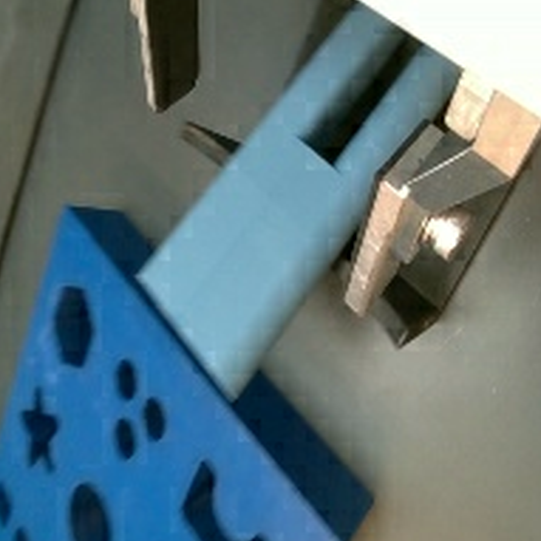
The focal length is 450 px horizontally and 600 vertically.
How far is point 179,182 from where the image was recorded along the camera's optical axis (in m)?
0.30

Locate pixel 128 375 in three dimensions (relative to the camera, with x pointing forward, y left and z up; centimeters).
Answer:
(26.9, 8.8, -4.9)

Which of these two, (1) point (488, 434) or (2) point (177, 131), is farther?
(2) point (177, 131)

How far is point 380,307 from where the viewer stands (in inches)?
6.71

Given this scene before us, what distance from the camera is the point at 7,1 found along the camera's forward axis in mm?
332

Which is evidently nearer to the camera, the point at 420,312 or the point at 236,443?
the point at 420,312

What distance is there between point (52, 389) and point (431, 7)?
296 millimetres

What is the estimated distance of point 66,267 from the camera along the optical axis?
0.28 meters

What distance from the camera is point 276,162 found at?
180 mm

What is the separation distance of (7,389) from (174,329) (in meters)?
0.26

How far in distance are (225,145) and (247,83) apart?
0.08 metres

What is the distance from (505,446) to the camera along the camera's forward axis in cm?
21.0

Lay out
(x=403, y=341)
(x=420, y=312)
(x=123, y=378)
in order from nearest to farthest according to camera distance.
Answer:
1. (x=403, y=341)
2. (x=420, y=312)
3. (x=123, y=378)

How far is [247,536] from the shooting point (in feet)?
0.71

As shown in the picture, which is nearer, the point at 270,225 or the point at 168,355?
the point at 270,225

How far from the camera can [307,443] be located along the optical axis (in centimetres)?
24.0

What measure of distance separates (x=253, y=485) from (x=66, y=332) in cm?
16.3

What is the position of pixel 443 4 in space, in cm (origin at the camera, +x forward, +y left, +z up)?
(6.9, -2.6, 3.0)

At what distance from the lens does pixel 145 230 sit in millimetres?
315

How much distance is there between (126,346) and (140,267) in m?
0.04

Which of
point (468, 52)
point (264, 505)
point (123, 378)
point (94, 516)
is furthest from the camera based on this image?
point (94, 516)

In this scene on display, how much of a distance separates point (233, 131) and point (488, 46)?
223 mm

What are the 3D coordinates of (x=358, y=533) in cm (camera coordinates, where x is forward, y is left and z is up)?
(24.3, -4.7, -10.6)
